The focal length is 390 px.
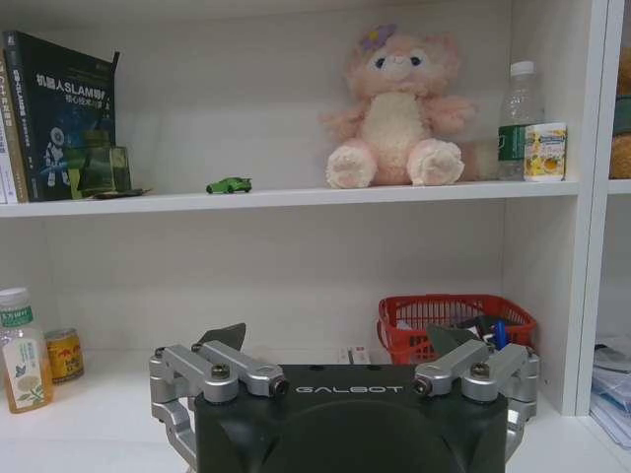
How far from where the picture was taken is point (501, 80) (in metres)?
0.713

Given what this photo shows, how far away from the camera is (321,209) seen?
2.551 ft

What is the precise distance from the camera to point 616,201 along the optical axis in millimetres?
742

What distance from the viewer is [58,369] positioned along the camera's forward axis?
716 mm

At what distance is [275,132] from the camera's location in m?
0.761

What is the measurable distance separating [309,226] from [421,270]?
24.5 centimetres

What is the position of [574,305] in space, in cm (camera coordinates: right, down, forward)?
(36.1, 9.2, 54.1)

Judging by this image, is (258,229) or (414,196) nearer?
(414,196)

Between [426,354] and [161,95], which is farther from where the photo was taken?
[161,95]

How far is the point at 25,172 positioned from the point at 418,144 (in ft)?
2.051

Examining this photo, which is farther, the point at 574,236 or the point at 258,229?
the point at 258,229

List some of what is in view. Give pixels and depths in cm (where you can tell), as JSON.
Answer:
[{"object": "tiny green toy car", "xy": [228, 184], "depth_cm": 60.2}, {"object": "bottle", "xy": [19, 350], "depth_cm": 62.4}, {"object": "red basket", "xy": [454, 320]}]

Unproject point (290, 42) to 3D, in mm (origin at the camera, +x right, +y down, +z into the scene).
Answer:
(-51, -373, 729)

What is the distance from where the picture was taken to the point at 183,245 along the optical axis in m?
0.814

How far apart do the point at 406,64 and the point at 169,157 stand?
1.600ft

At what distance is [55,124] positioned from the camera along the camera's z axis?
0.648 meters

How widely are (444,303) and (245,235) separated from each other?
42.7cm

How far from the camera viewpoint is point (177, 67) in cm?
75.2
